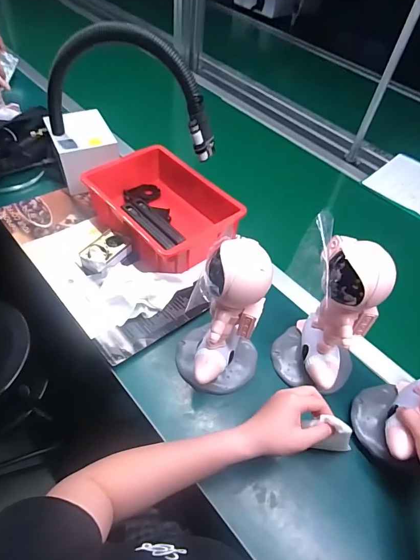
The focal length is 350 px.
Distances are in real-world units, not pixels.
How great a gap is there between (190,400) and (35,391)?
1.498ft

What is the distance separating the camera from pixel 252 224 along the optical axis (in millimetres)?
1380

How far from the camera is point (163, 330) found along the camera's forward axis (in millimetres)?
592

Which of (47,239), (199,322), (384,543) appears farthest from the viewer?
(47,239)

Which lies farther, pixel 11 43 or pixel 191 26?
pixel 11 43

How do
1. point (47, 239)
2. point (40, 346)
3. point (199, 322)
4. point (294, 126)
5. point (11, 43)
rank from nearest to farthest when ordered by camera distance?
point (199, 322), point (47, 239), point (40, 346), point (294, 126), point (11, 43)

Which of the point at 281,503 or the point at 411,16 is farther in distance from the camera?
the point at 411,16

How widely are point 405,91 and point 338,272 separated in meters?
1.107

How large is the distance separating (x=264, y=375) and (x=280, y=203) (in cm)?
87.1

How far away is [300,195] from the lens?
1.245 meters

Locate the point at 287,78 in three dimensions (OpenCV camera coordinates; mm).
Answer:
(316, -826, 1635)

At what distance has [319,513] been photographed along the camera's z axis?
438mm

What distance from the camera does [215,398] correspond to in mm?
529

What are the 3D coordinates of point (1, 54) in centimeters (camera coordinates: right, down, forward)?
(-58.7, -61.3, 105.4)

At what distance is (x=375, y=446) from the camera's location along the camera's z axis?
1.560 ft

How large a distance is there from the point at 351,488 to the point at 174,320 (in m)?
0.368

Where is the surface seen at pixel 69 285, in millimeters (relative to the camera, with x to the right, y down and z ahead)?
(-266, 16, 651)

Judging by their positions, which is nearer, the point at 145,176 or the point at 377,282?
the point at 377,282

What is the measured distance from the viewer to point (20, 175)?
2.695 feet

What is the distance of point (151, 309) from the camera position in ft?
2.012

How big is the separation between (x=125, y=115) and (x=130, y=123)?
2.9 cm

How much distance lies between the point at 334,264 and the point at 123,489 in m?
0.380

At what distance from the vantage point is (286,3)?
151.8 cm
